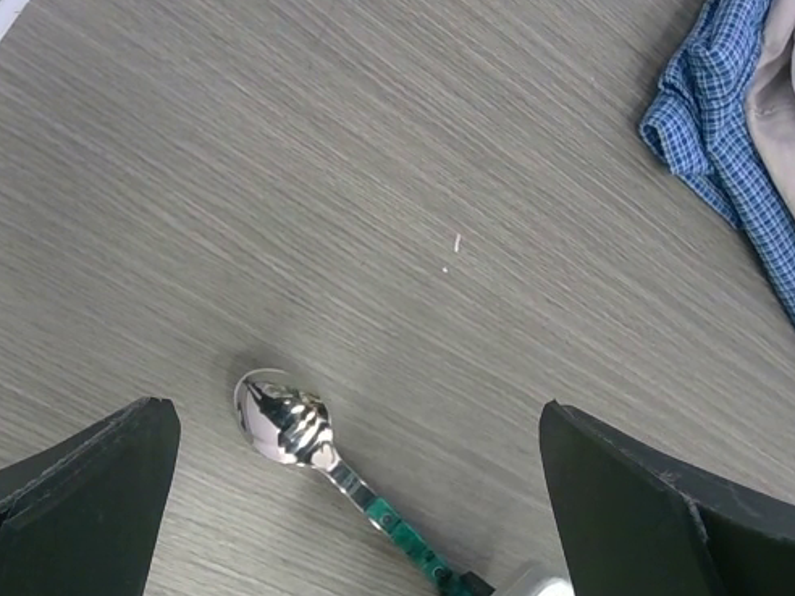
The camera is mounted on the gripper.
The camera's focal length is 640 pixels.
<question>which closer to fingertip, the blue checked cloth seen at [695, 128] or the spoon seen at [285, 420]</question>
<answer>The spoon.</answer>
